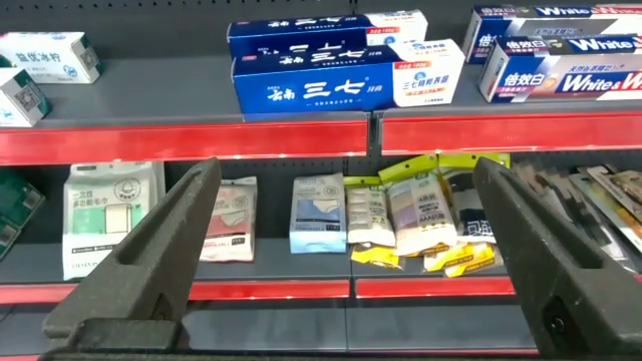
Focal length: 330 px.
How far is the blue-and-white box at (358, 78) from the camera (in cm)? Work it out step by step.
True size: about 21.0 cm
Endpoints: (236, 89), (459, 70)
Size in pixels = sqrt((459 - 236)^2 + (89 - 70)^2) = 224 px
Depth = focal length * true size / size in pixels = 330 * 21.0 / 224 = 30.9 cm
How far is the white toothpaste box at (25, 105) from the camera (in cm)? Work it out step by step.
True size: about 5.6 cm
Endpoints: (25, 71), (25, 126)
Size in pixels = 126 - 71 = 55 px
Depth = focal length * true size / size in pixels = 330 * 5.6 / 55 = 33.6 cm
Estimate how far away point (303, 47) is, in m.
0.36
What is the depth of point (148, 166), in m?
0.70
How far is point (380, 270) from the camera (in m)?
0.65
